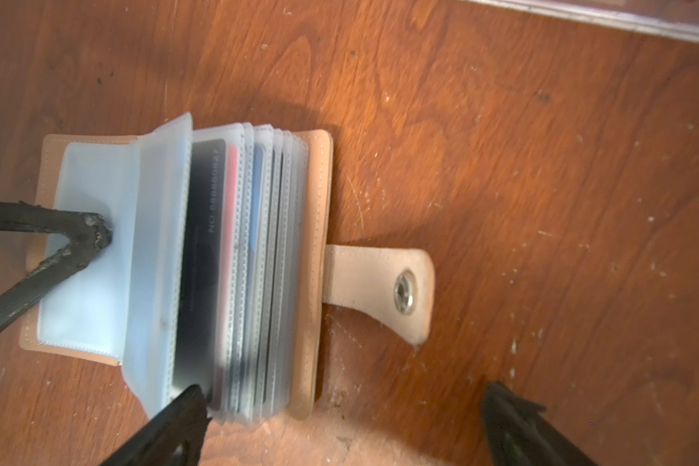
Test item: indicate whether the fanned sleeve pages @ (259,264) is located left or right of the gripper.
Left
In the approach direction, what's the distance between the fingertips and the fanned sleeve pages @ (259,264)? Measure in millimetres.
17 millimetres
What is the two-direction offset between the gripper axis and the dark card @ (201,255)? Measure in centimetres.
Left: 4.8 centimetres and up: 4.3 centimetres
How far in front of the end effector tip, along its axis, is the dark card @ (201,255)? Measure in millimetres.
17 millimetres
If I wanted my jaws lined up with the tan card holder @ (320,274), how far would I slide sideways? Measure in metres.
Left: 0.011 metres
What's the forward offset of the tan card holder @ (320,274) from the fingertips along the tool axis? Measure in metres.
0.026 metres
